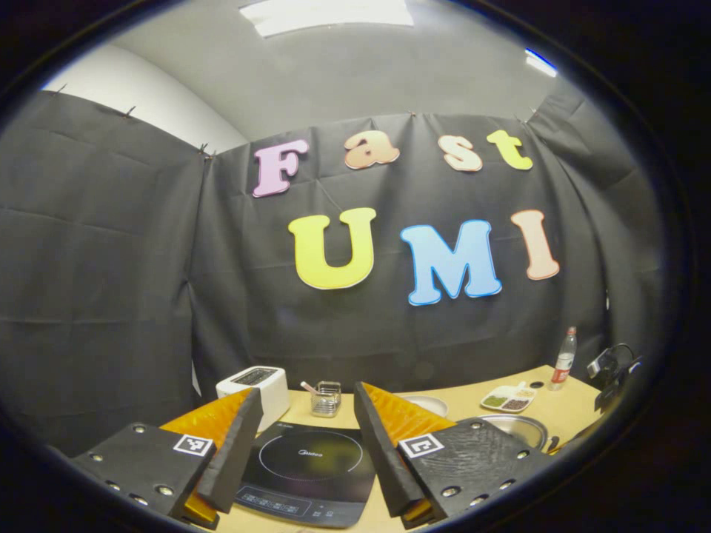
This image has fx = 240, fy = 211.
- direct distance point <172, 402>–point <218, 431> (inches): 40.5
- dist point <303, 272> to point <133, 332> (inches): 29.6
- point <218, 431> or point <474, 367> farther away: point <474, 367>
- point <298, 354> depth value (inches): 33.3
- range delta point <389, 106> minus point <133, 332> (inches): 53.2
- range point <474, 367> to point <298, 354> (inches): 28.1
